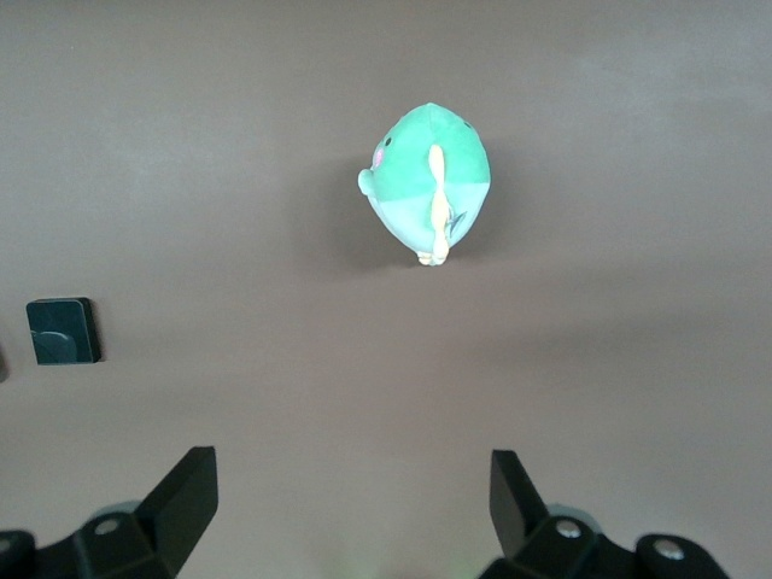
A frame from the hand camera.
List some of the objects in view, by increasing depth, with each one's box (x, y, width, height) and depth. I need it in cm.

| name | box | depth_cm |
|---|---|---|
| teal plush toy | [358, 103, 133, 162] | 37.8 |
| black square box | [27, 298, 74, 67] | 58.0 |

